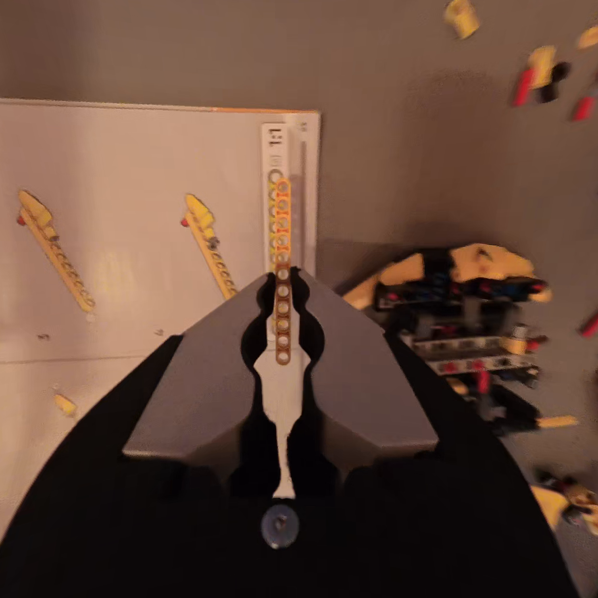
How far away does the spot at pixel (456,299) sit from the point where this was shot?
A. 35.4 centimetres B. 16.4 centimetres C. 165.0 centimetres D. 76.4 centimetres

B.

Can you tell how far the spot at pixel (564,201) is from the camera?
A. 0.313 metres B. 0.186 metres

B.

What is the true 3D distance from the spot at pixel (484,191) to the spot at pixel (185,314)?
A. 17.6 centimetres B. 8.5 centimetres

A.

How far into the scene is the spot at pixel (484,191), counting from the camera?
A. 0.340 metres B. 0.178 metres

B.

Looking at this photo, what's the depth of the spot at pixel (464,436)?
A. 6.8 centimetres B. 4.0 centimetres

A.

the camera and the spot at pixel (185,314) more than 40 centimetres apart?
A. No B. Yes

A.

